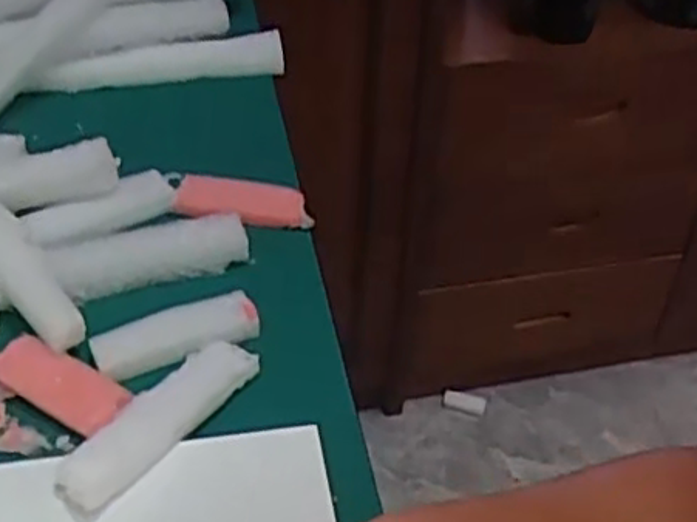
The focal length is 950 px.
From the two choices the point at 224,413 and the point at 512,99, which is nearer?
the point at 224,413

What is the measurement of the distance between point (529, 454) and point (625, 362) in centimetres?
21.9

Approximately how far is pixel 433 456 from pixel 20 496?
952 millimetres

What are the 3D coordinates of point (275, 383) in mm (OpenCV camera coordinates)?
(-38, 64, 495)

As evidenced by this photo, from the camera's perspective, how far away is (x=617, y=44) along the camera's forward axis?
3.316 feet

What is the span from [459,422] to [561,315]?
21.4 cm

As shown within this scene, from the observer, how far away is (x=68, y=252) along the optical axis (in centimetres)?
52.3

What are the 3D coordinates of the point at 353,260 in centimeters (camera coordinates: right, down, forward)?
(0.6, -0.1, 115.9)

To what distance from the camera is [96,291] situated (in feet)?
1.72

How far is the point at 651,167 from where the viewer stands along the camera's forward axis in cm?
110.5

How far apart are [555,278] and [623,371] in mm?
267

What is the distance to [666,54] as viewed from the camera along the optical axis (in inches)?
39.72

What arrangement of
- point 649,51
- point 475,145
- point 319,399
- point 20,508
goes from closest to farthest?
1. point 20,508
2. point 319,399
3. point 649,51
4. point 475,145

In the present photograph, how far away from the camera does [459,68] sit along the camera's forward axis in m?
1.02

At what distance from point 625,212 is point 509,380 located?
0.36m

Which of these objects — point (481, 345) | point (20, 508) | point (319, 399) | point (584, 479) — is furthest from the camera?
point (481, 345)

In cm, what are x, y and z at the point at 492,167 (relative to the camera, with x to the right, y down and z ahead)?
(17.7, -11.5, 117.5)

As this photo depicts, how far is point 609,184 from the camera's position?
1.10 metres

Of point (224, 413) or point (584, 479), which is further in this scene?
point (224, 413)

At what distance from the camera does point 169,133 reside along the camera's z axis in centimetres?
72.1

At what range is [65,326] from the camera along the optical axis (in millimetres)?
485

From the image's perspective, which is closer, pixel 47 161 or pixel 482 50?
pixel 47 161

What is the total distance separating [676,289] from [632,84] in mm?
400
